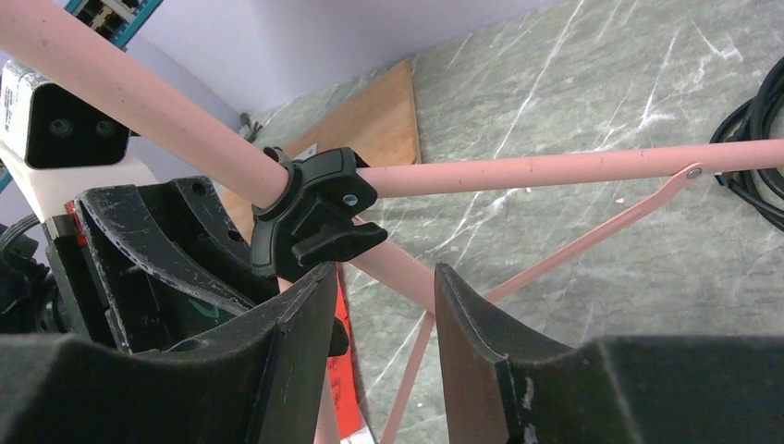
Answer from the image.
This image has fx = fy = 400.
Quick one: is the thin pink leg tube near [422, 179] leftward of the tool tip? no
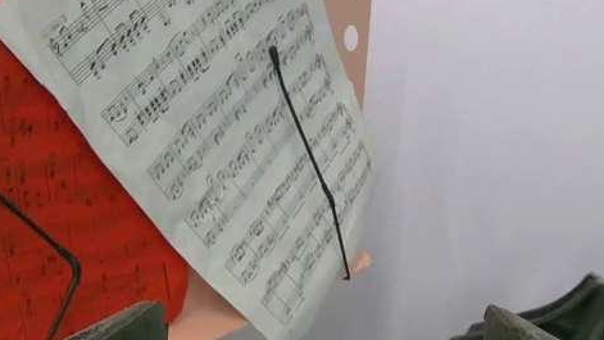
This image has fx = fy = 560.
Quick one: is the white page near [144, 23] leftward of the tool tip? yes
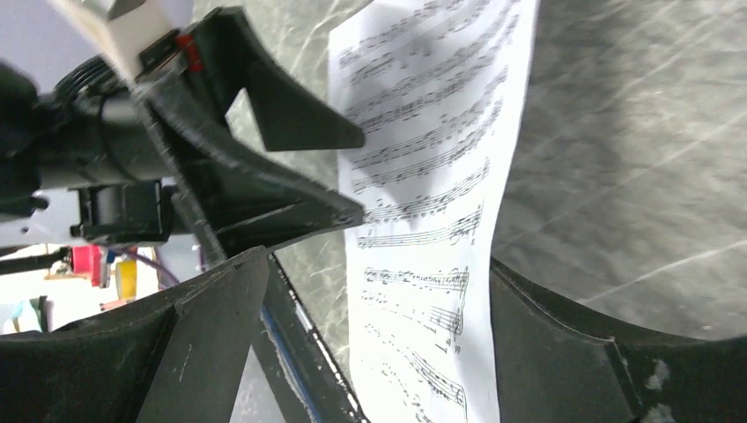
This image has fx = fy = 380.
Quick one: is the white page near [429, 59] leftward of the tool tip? no
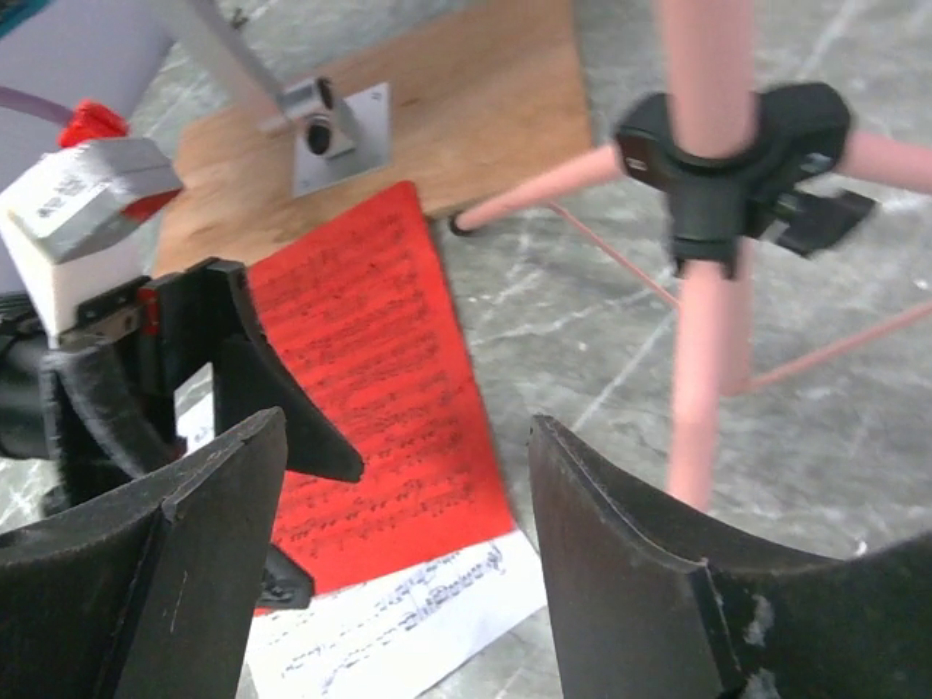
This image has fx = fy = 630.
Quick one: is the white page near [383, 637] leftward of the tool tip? yes
